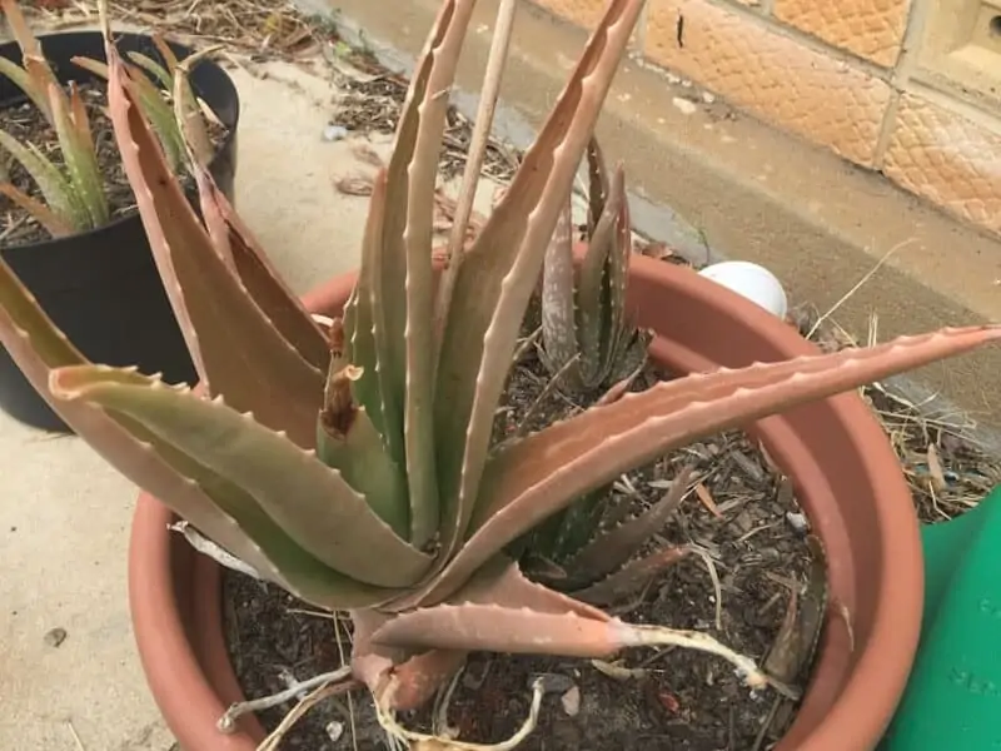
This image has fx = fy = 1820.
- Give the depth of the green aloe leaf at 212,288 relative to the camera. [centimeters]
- 85.5 centimeters.
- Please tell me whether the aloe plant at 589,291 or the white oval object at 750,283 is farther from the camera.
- The white oval object.
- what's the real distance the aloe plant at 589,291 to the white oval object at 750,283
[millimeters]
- 239 millimeters.
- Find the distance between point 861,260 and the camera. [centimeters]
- 129.0 centimeters.
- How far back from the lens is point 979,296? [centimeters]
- 123.3 centimeters.
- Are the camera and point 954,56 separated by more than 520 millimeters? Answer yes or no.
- Yes.
